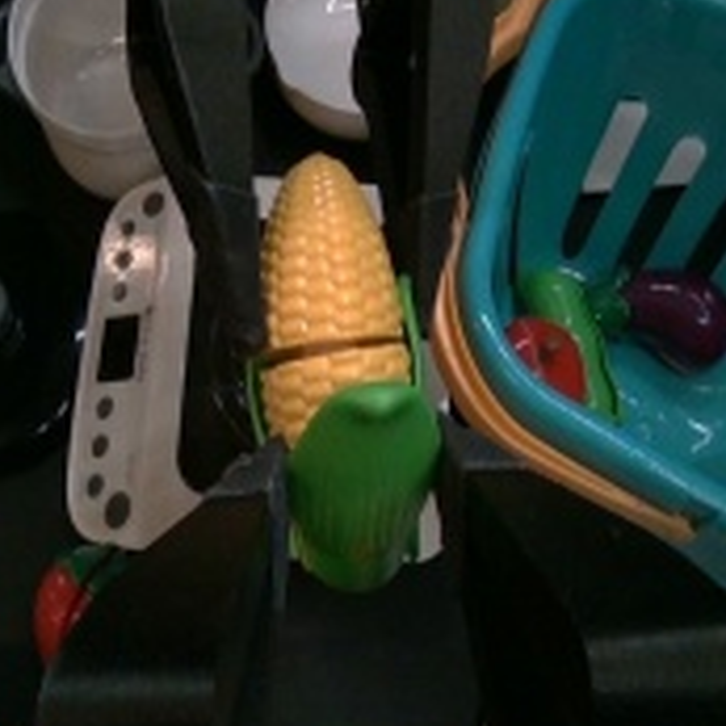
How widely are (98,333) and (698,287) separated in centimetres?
32.3

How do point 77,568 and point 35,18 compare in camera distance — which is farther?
point 35,18

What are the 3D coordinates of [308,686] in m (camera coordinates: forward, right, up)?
(0.320, -0.027, -0.119)

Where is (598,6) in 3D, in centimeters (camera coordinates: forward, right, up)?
(30.2, 10.4, 11.9)

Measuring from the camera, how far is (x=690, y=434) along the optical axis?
376mm

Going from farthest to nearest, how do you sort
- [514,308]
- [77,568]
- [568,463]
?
[514,308], [77,568], [568,463]

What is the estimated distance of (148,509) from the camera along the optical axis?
31.6 centimetres

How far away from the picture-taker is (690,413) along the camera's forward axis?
379 mm

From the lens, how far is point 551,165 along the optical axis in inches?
13.81

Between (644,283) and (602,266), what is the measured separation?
0.030 meters

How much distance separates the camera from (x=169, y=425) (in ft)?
1.082

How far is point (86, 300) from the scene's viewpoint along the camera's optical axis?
14.19 inches

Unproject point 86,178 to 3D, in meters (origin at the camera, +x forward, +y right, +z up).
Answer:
(0.380, -0.163, 0.081)

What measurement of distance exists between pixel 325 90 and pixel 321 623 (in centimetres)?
25.4

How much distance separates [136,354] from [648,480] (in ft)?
0.815

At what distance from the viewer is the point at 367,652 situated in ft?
1.080

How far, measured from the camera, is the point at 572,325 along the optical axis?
13.90 inches

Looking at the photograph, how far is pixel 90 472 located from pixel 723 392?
348mm

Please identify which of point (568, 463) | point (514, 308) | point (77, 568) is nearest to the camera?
point (568, 463)

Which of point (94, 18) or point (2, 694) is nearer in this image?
point (2, 694)

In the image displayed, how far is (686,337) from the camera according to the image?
363mm
